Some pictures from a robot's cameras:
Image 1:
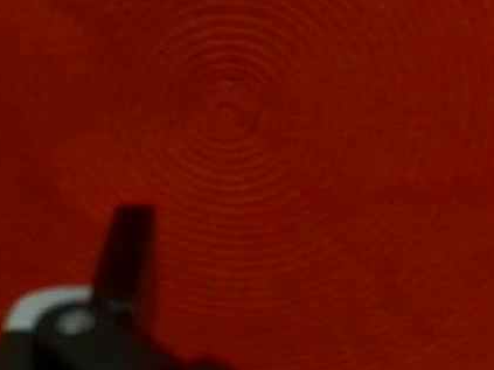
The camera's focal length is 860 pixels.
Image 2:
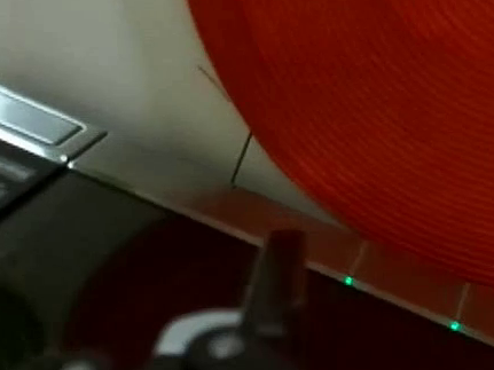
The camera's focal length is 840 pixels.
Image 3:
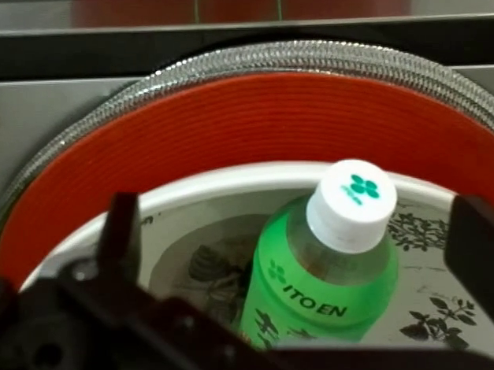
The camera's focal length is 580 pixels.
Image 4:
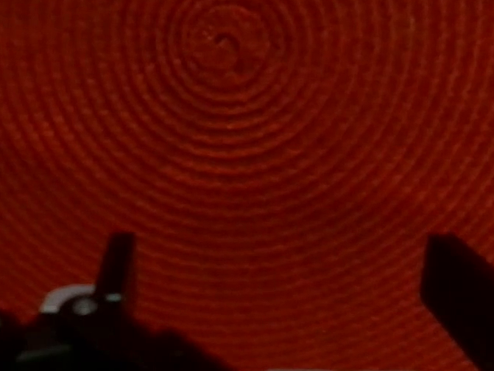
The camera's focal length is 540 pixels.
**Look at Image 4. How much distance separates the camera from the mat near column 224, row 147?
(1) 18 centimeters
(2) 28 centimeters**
1

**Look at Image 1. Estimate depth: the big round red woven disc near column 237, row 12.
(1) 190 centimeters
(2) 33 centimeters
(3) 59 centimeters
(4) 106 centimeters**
2

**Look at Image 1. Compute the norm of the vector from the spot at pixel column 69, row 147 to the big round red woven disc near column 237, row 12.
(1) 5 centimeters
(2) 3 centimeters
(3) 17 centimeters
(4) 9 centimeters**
4

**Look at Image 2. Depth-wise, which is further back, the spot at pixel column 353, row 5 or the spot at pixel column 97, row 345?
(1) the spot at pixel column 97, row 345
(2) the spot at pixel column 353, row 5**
2

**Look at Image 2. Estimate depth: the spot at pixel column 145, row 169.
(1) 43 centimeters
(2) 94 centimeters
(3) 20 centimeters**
1

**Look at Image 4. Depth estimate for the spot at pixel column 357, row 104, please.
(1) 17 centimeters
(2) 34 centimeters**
1

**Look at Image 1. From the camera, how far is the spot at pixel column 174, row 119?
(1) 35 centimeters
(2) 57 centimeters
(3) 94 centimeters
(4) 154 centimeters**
1

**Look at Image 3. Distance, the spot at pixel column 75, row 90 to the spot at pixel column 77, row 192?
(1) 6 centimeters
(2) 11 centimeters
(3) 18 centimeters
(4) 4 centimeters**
1

